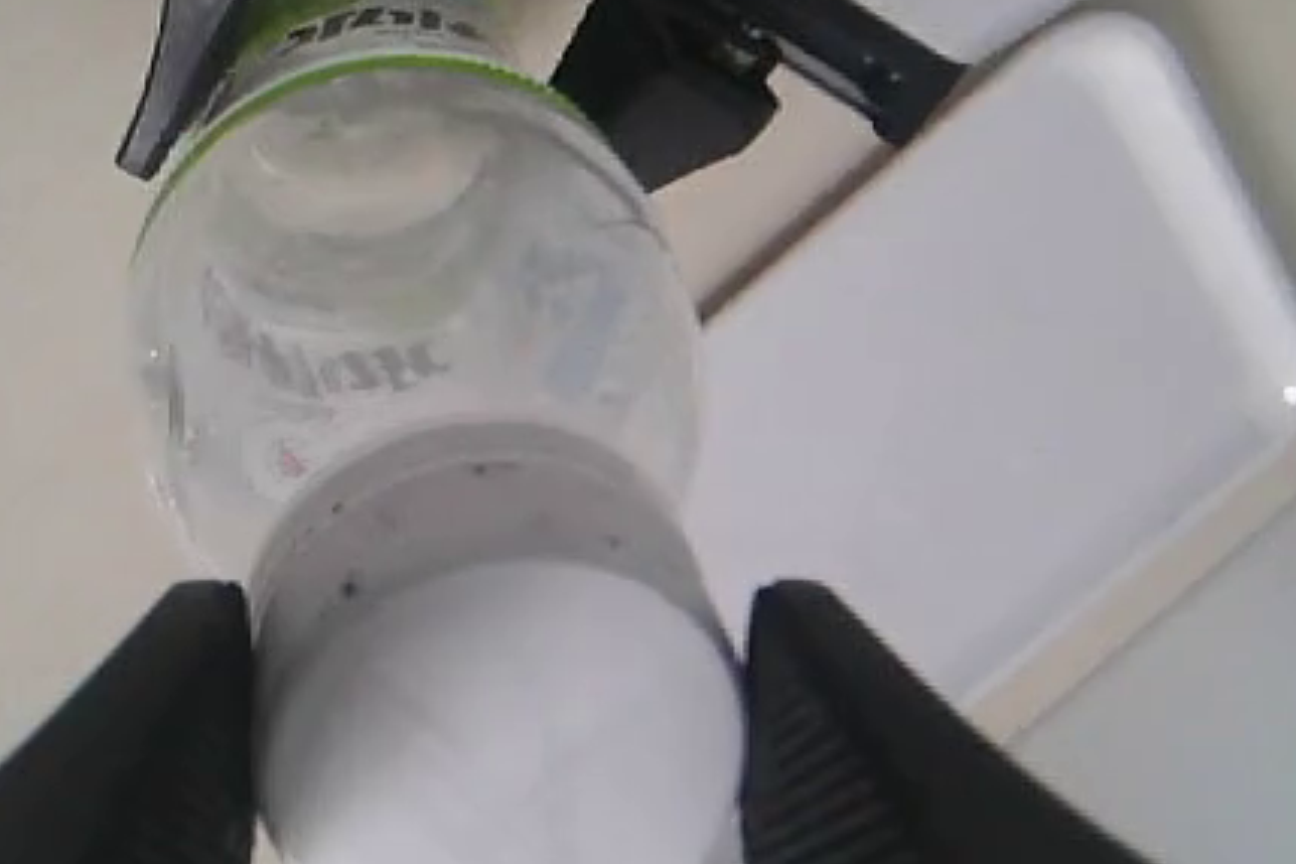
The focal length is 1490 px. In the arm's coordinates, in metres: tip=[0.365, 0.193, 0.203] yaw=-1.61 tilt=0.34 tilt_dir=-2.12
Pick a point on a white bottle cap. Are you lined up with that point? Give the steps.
White bottle cap: at (460, 789)
Going straight down, the gripper lands at: (378, 414)
Gap right in the image ≈ -0.012 m (measured parallel to the ground, though from here the point appears right of the landing spot)
Gap up in the image ≈ 0.022 m (measured parallel to the ground, though from here the point appears below the landing spot)
Image right, in the arm's axes = (cos(yaw), sin(yaw)) = (cos(-1.61), sin(-1.61)) = (-0.039, -0.999)
Image up, in the arm's axes = (-sin(yaw), cos(yaw)) = (0.999, -0.039)
Move = gap right × image right + gap up × image up = -0.012 × (-0.039, -0.999) + 0.022 × (0.999, -0.039) = (0.022, 0.011) m
New position = tip + move = (0.365, 0.193) + (0.022, 0.011) = (0.387, 0.204) m
Length of the move = √(0.022² + 0.011²) = 0.025 m
Lined up (within 0.02 m)? 0.025 ≥ 0.02, so no
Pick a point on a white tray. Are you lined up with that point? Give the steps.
White tray: at (1037, 345)
Going straight down, the gripper lands at: (378, 414)
Gap right in the image ≈ 0.246 m
Gap up in the image ≈ -0.143 m (measured parallel to the ground, though from here the point appears above the landing spot)
Image right, in the arm's axes = (cos(yaw), sin(yaw)) = (cos(-1.61), sin(-1.61)) = (-0.039, -0.999)
Image up, in the arm's axes = (-sin(yaw), cos(yaw)) = (0.999, -0.039)
Move = gap right × image right + gap up × image up = 0.246 × (-0.039, -0.999) + (-0.143) × (0.999, -0.039) = (-0.152, -0.240) m
New position = tip + move = (0.365, 0.193) + (-0.152, -0.240) = (0.213, -0.047) m
Length of the move = √((-0.152)² + (-0.240)²) = 0.284 m
Lined up (within 0.02 m)? 0.284 ≥ 0.02, so no
